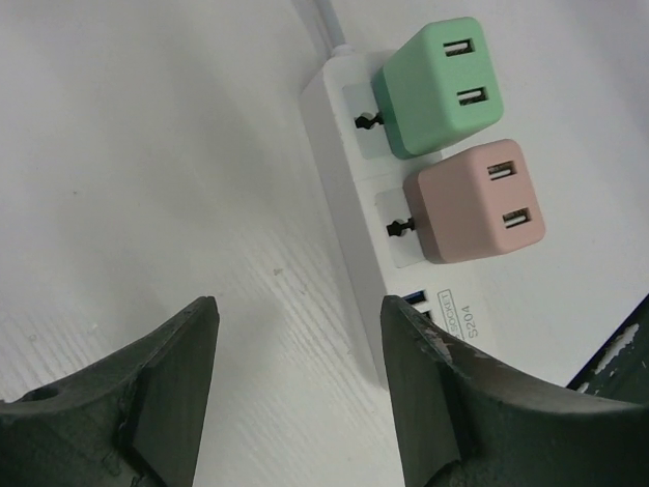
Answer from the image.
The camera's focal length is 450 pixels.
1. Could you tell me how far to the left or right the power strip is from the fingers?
right: 0.024 metres
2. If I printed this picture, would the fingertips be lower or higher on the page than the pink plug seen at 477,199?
lower
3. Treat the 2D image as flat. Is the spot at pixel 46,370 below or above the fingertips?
below
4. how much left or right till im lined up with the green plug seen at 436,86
right: 0.050 metres
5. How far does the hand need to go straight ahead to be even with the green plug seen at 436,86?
0.065 metres
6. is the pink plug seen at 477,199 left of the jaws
no
